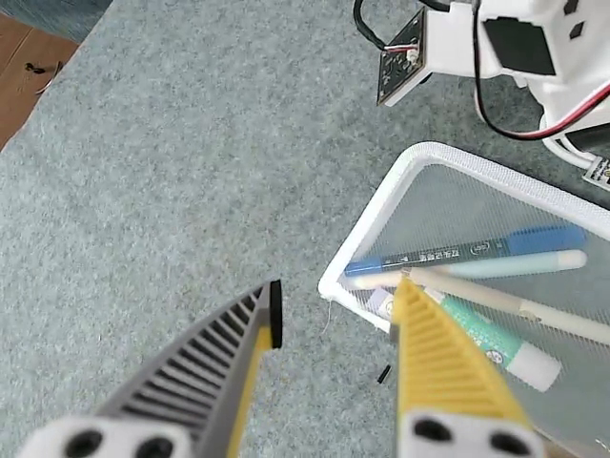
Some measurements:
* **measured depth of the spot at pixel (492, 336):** 10 inches
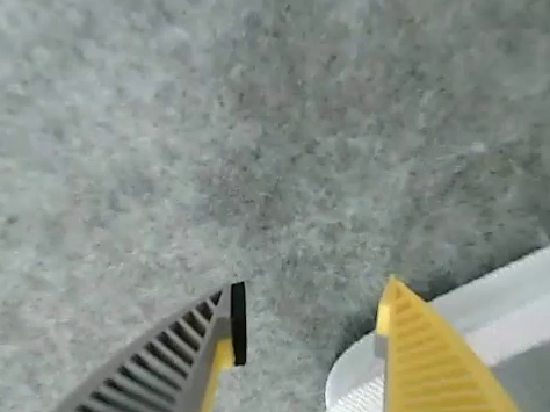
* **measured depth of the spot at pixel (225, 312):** 5 inches
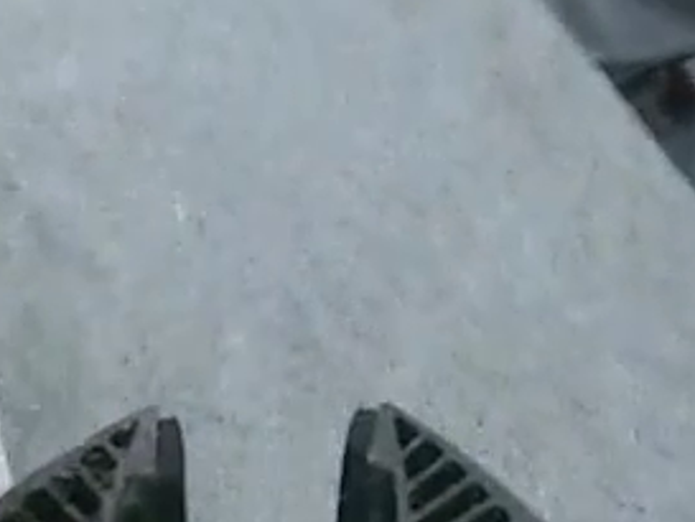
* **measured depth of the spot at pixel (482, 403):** 17 inches
